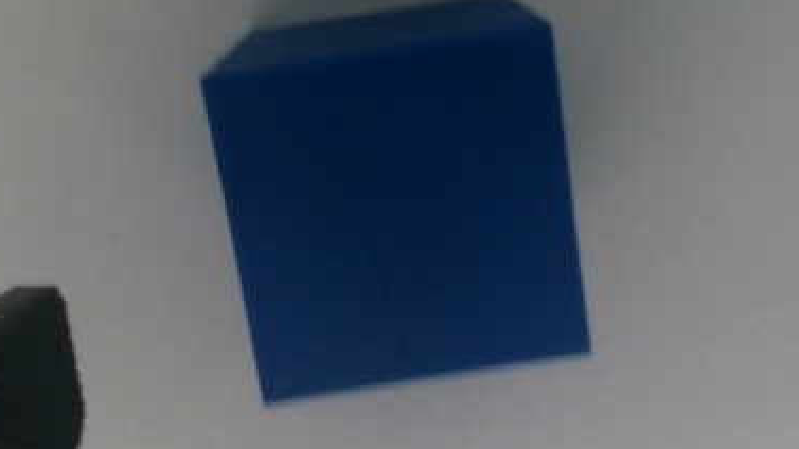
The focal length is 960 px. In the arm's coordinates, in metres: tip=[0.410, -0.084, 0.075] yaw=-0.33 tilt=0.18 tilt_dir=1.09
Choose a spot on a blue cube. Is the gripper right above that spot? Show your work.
Blue cube: pixel (401, 212)
Spot straight below the gripper: (442, 276)
Offset right in the image ~ -0.006 m
Offset up in the image ~ 0.011 m
Image right, in the arm's axes = (cos(yaw), sin(yaw)) = (cos(-0.33), sin(-0.33)) = (0.946, -0.324)
Image up, in the arm's axes = (-sin(yaw), cos(yaw)) = (0.324, 0.946)
Move = offset right * image right + offset up * image up = -0.006 * (0.946, -0.324) + 0.011 * (0.324, 0.946) = (-0.002, 0.012) m
Target = tip + move = (0.410, -0.084) + (-0.002, 0.012) = (0.408, -0.072) m
Distance to move = sqrt((-0.002)**2 + 0.012**2) = 0.012 m
Lined up (within 0.02 m)? 0.012 < 0.02, so yes
